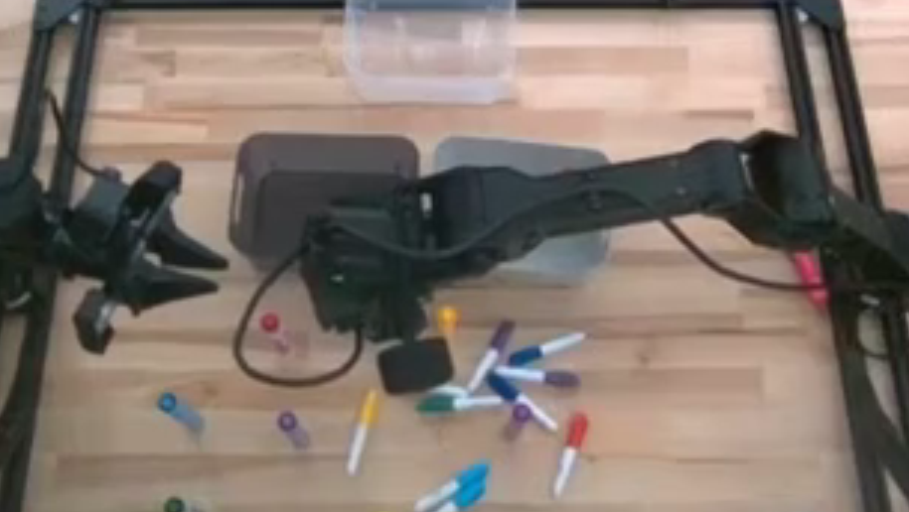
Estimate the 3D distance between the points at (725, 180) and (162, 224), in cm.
49.0
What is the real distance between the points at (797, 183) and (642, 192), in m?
0.127
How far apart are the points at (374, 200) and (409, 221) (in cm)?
15.1
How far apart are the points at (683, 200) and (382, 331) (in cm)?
30.9
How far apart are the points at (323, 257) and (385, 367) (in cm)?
14.7
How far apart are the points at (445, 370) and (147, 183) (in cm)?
32.5
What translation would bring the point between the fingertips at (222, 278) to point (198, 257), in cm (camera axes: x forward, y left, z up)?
0.7, 2.3, 1.8
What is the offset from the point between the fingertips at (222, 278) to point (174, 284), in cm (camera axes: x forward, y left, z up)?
-2.3, 3.8, -0.2
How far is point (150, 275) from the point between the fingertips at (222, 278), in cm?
6.4
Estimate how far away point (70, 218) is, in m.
0.850
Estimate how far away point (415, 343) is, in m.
0.830
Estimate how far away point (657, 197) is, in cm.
68.4
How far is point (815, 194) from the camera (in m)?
0.712
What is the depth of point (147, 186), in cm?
88.3
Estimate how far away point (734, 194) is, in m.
0.674
